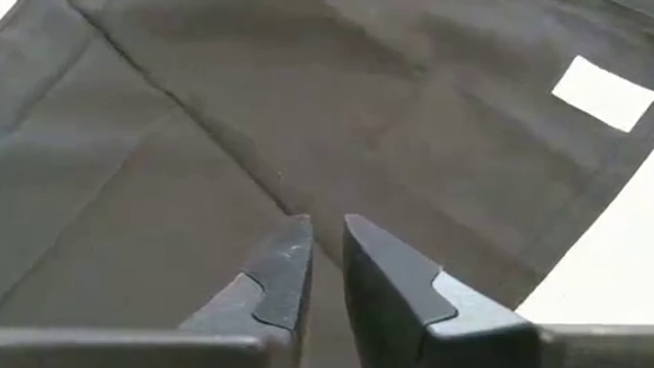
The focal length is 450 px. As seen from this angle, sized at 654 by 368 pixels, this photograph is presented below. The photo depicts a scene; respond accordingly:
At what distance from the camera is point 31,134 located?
1.136ft

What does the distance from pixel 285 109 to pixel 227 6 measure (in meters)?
0.098

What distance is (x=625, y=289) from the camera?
0.735ft

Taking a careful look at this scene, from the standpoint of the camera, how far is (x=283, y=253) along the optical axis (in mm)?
83

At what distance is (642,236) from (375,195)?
0.426 ft

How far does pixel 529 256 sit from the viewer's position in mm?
238

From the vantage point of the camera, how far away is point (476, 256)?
24.3 cm

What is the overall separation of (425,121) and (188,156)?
0.156 m

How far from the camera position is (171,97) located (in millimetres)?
319

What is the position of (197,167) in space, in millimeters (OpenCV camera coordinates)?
(-86, -11, 297)

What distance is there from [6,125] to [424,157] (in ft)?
1.109

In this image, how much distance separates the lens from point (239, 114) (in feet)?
0.981

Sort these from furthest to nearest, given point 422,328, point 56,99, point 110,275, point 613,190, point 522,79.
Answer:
point 56,99
point 110,275
point 522,79
point 613,190
point 422,328

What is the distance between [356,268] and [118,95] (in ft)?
0.982

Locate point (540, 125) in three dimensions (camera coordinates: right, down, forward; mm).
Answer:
(115, -32, 252)

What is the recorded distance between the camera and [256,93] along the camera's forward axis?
0.983ft

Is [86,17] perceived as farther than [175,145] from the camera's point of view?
Yes

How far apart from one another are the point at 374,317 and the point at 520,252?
180 mm

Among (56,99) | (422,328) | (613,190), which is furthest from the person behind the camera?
(56,99)

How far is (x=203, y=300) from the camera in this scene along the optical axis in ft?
0.900

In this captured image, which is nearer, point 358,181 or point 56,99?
point 358,181

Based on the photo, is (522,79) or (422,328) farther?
(522,79)

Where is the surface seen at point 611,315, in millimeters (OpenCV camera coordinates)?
(132, 61, 223)
